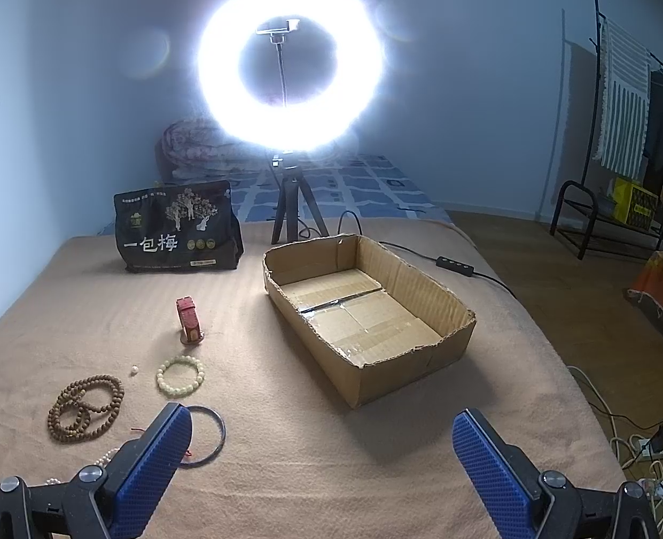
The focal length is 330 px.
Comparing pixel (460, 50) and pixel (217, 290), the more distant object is pixel (460, 50).
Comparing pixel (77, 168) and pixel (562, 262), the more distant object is pixel (562, 262).
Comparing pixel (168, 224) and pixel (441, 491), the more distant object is pixel (168, 224).
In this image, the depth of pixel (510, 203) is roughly 1.907 m.
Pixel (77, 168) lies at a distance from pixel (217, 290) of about 0.631 m.
